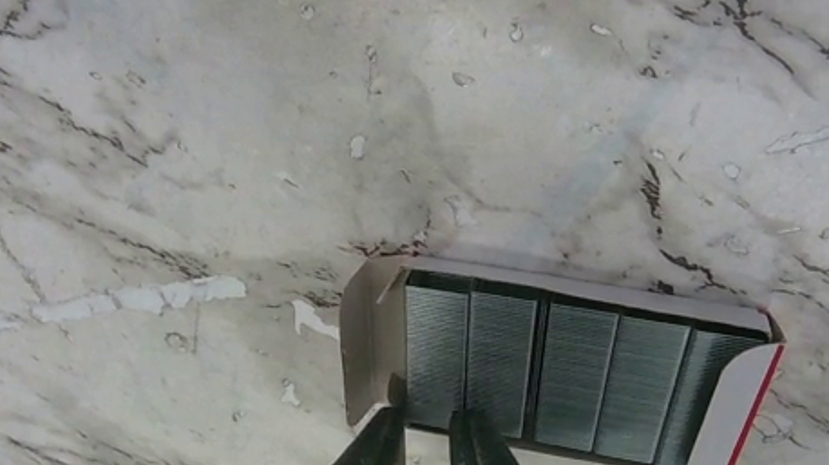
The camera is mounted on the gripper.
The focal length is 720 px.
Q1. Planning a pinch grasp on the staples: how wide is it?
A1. roughly 1.2 cm

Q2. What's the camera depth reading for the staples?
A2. roughly 13.8 cm

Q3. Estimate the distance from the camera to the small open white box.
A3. roughly 14.9 cm

